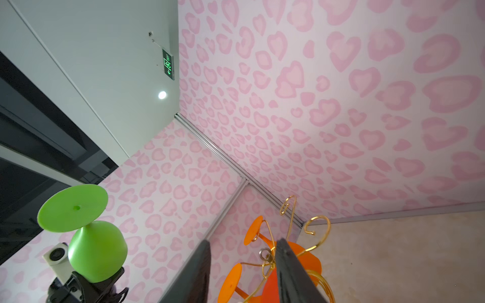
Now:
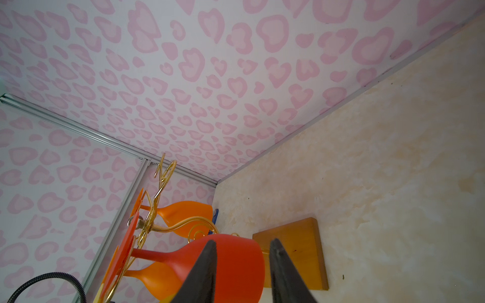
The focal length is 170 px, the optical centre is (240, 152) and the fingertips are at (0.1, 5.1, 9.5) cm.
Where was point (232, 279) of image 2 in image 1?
out of view
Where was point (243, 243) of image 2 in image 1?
out of view
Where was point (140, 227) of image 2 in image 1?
[269, 261]
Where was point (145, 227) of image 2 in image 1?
[272, 262]
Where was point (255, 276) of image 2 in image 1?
out of view
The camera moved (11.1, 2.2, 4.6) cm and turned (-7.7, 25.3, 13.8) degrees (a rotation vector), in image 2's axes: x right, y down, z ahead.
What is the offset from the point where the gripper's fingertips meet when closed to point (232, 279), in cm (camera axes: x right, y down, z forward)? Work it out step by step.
Same point in image 1: out of view, so can't triangulate
Depth by eye ≈ 20.4 cm
Right of the camera ≈ -1.0 cm
Down from the camera ≈ 14.3 cm
Offset = (right, down, depth) - fingertips = (-1.0, 14.3, 20.4) - (0.1, 5.1, 9.5) = (-1.1, 9.2, 10.9) cm
Between the fingers? no
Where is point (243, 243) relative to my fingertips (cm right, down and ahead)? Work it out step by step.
Same point in image 1: out of view, so can't triangulate
Depth by eye ≈ 23.9 cm
Right of the camera ≈ 0.4 cm
Down from the camera ≈ 11.9 cm
Offset = (right, down, depth) - fingertips = (0.4, 11.9, 23.9) - (0.1, 5.1, 9.5) = (0.3, 6.8, 14.4) cm
Between the fingers? no
